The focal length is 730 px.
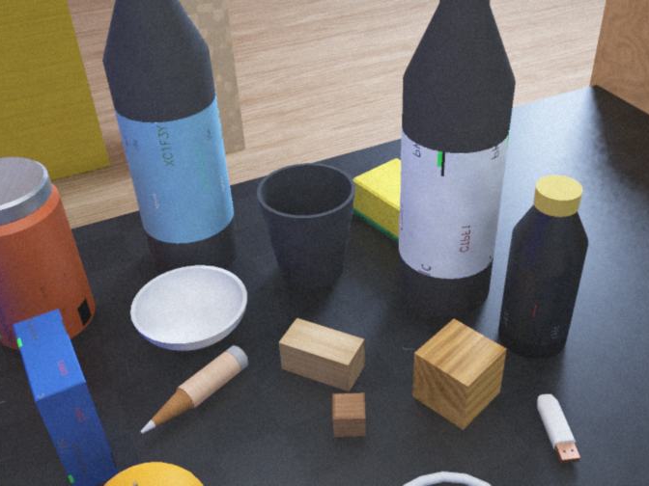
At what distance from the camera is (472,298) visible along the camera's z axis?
56.6 centimetres

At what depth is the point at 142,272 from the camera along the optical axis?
63.4cm

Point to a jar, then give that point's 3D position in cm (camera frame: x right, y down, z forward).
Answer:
(16, 245), at (-20.6, 0.2, 50.1)

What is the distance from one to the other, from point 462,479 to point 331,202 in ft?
0.85

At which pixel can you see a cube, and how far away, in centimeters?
[349, 415], 47.4 centimeters

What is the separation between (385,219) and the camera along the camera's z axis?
0.65 meters

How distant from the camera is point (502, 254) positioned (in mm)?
630

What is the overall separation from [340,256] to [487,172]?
15.4cm

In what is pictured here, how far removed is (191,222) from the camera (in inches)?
23.09

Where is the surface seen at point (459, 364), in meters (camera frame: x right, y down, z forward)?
(0.089, 0.080, 0.474)

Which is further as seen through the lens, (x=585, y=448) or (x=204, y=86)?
(x=204, y=86)

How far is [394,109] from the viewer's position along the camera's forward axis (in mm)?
2396

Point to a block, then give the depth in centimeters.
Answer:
(323, 354), 50.9 centimeters

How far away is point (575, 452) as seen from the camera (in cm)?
45.8

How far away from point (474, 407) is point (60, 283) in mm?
307

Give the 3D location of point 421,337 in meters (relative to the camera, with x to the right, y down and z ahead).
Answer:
(0.075, 0.072, 0.556)

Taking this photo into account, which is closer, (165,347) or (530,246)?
(530,246)

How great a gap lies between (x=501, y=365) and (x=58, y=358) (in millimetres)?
282

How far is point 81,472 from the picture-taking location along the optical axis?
1.493 ft

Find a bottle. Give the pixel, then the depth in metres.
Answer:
(544, 271), 0.481 metres
